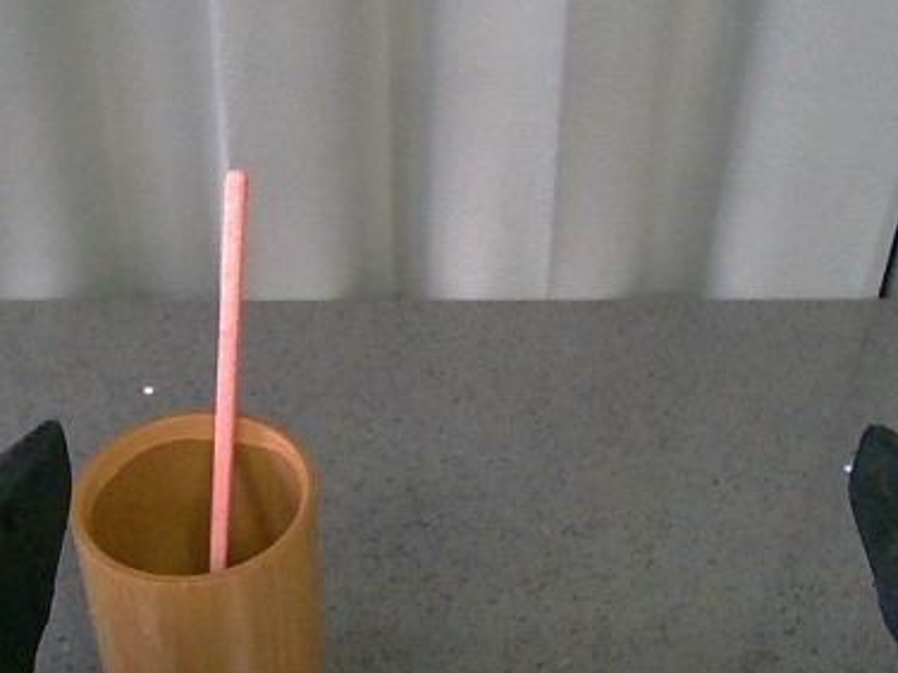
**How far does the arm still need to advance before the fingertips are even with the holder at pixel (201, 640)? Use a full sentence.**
Moving straight along its axis, the tool tip reaches the level of the holder at pixel (201, 640) after 11.7 centimeters.

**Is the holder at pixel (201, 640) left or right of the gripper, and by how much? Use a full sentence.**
Taken left-right from the claw, the holder at pixel (201, 640) is located 5.9 centimeters left.

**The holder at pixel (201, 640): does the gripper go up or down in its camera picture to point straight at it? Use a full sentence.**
In this camera frame, the fingers aim at the holder at pixel (201, 640) once they move down.

